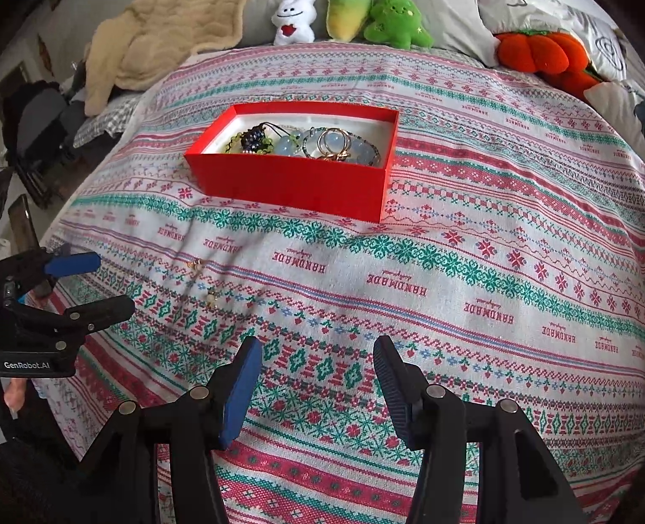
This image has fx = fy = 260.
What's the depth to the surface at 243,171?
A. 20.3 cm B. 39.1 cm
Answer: A
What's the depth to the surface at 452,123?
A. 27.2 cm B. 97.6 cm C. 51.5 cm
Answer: A
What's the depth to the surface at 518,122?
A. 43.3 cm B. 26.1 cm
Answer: B
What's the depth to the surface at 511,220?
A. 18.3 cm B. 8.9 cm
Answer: A
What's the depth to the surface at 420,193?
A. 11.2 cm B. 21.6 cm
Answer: B
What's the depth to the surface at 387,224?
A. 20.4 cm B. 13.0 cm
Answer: A
